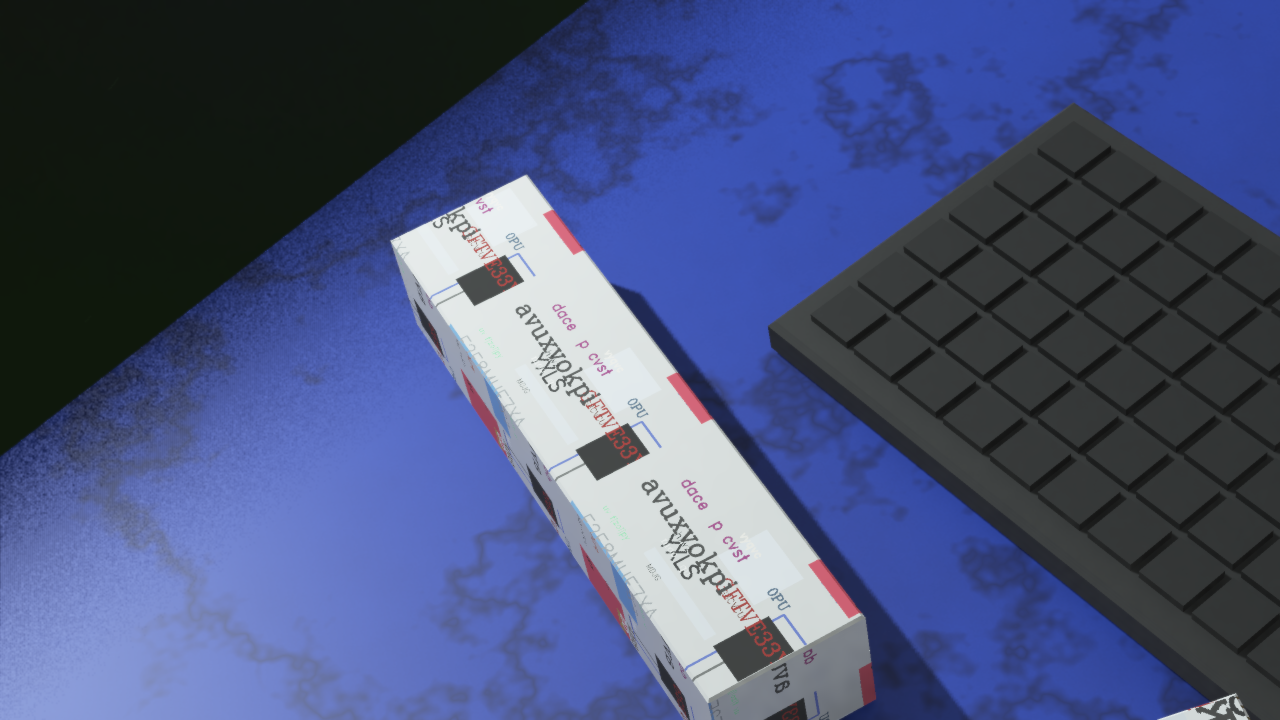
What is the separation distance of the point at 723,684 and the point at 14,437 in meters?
0.718

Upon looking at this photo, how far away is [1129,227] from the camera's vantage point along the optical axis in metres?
0.759

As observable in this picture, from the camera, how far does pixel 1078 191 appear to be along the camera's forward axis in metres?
0.771

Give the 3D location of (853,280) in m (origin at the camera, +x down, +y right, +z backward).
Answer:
(-0.024, 0.065, -0.765)

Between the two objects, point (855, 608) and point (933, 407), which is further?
point (933, 407)

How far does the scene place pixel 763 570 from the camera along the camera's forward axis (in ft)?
2.190

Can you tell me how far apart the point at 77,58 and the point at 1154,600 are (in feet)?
2.240

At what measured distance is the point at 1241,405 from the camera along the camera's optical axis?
28.09 inches

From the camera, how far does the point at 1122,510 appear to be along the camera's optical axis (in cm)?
69.2

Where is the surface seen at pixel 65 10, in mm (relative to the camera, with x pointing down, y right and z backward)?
(-162, -266, -1167)

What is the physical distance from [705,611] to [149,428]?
215mm

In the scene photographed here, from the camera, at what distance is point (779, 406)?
0.755m

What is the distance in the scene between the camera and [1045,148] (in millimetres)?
785

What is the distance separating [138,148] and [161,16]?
7.1 centimetres

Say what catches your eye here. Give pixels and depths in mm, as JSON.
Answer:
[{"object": "box", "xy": [633, 469], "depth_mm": 696}]

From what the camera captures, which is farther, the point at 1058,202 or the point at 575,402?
the point at 1058,202

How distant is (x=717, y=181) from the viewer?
820 millimetres

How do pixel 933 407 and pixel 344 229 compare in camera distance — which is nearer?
pixel 933 407
